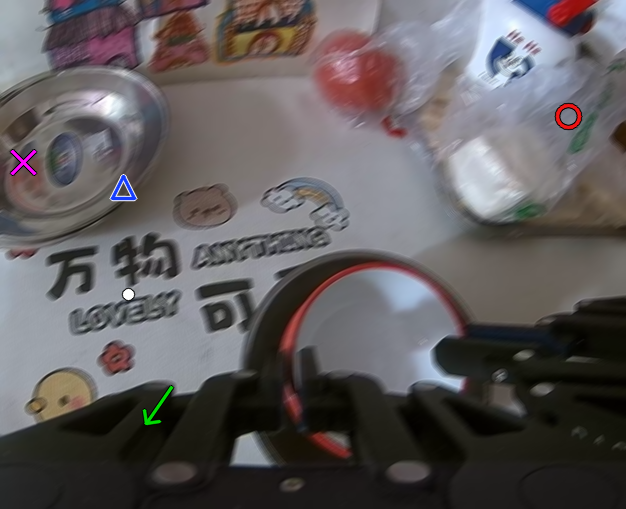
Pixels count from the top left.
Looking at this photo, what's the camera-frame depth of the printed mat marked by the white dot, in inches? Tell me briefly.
Maybe 8.4 in.
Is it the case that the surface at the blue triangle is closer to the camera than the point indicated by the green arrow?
no
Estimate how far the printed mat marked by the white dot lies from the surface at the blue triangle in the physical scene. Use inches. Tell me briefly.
Roughly 2.5 in in a straight line.
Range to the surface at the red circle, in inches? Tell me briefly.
Approximately 9.4 in.
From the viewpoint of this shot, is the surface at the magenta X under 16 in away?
yes
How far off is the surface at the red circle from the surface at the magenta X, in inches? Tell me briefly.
The distance is about 15.6 in.
